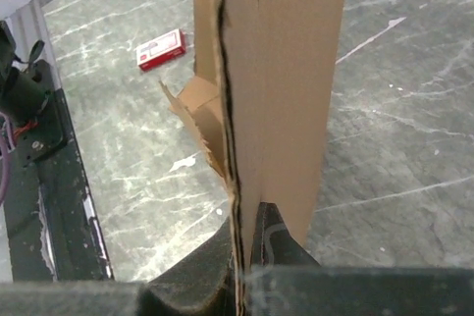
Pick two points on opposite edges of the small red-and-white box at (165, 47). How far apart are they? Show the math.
Physical span ~ 7.5 cm
Opposite edges: (137, 60), (184, 39)
Span in pixels = sqrt((184 - 137)**2 + (60 - 39)**2) = 51 px
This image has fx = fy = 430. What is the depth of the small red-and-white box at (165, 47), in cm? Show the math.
Depth = focal length * physical span / span in pixels = 430 * 7.5 / 51 = 63.2 cm
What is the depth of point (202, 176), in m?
0.480
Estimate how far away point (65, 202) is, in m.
0.526
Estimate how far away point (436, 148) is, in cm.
40.7
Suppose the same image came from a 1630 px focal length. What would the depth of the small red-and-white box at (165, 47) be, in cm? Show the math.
Depth = focal length * physical span / span in pixels = 1630 * 7.5 / 51 = 239.7 cm
